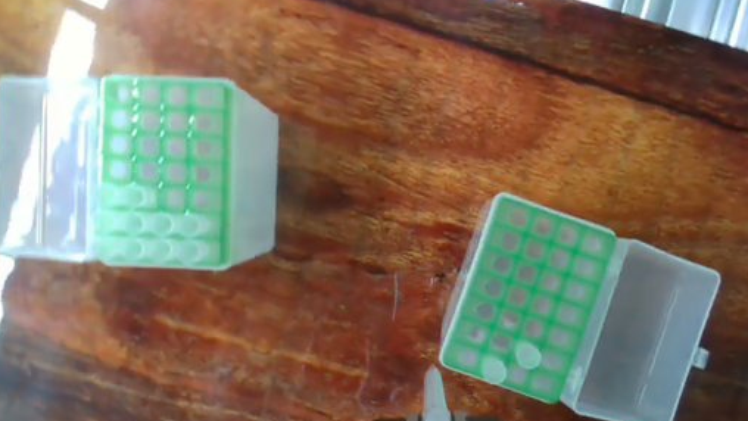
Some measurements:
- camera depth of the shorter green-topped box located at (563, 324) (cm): 45
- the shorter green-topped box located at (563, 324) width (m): 0.12
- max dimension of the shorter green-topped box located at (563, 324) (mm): 186
